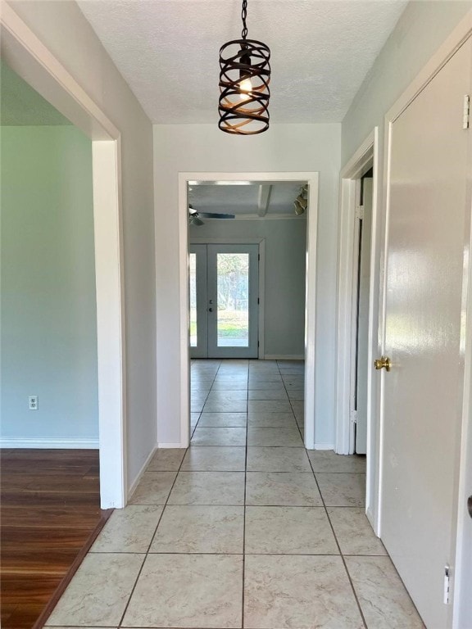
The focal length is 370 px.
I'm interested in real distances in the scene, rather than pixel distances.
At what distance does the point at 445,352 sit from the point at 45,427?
2.90 metres

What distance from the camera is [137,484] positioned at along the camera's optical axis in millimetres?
2422

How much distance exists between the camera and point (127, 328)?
2.25 m

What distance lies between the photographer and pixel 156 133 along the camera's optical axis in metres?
2.80

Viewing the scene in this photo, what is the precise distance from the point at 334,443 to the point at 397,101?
7.60 ft

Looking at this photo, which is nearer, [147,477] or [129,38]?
[129,38]

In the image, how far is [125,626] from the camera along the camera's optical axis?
1.41m

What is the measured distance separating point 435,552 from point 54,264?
2.87 m

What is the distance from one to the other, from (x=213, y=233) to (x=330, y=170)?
3780 mm

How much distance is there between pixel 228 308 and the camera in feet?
21.5

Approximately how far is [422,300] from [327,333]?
1506mm

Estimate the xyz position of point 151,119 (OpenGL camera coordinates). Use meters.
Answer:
(-0.61, 1.41, -2.70)

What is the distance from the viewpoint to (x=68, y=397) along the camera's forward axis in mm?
2938

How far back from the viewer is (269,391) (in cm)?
459

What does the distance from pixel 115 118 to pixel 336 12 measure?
1.21 meters

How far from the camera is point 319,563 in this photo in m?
1.72

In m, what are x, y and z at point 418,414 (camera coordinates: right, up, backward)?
(0.70, -0.39, -1.44)

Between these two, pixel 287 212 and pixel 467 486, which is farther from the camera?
pixel 287 212

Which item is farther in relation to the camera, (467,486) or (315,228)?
(315,228)

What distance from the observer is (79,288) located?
9.43 feet

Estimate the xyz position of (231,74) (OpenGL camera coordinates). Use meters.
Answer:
(-0.02, 1.28, -1.98)

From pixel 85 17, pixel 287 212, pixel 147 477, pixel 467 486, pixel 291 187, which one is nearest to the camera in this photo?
pixel 467 486

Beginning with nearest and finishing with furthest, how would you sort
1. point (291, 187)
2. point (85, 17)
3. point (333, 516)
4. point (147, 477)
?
1. point (85, 17)
2. point (333, 516)
3. point (147, 477)
4. point (291, 187)
